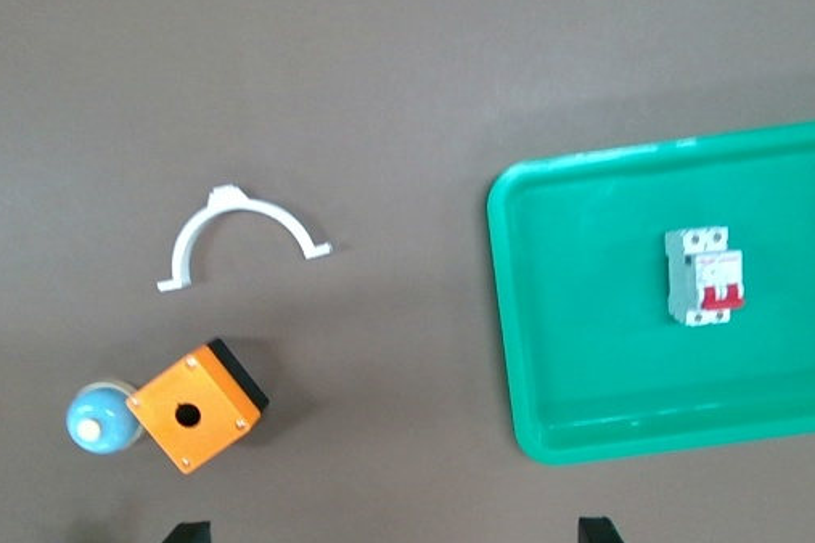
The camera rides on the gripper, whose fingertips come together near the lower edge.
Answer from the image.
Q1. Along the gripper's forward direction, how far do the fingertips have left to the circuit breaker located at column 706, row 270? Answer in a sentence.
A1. The approach depth from the fingertips to the circuit breaker located at column 706, row 270 is about 32.1 cm.

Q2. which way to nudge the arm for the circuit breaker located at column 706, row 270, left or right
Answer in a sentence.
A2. Relative to the end effector, the circuit breaker located at column 706, row 270 falls on the right.

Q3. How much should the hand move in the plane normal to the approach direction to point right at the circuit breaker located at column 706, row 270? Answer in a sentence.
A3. In the gripper frame, pointing the fingers straight at the circuit breaker located at column 706, row 270 calls for a shift of 22.3 cm right and 4.9 cm up.

